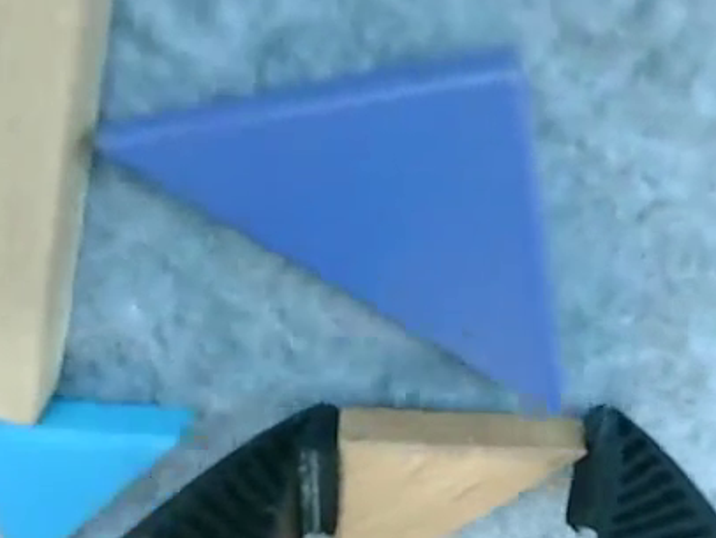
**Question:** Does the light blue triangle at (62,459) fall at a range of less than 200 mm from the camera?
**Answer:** Yes

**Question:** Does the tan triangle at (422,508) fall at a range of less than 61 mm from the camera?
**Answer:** No

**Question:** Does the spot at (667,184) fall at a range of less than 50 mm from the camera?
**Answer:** No

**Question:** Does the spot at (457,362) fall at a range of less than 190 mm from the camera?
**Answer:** Yes

